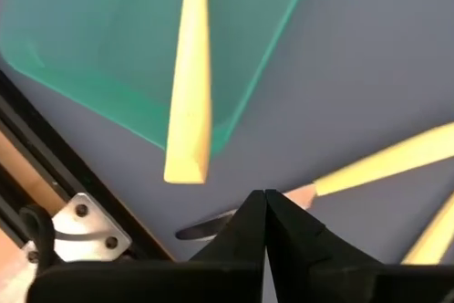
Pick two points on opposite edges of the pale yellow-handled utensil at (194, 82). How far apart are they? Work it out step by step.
Real span ≈ 1.8 cm
Edge pixels: (173, 81), (209, 84)
Apparent span = √((209 − 173)² + (84 − 81)²) = 36 px
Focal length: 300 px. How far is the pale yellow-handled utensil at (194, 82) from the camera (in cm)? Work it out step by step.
Distance = focal length × real span / apparent span = 300 × 1.8 / 36 = 15.0 cm
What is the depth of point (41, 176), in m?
0.21
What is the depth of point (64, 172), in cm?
20.9
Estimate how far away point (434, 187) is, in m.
0.21
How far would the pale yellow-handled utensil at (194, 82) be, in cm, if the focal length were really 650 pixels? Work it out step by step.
Distance = focal length × real span / apparent span = 650 × 1.8 / 36 = 32.5 cm
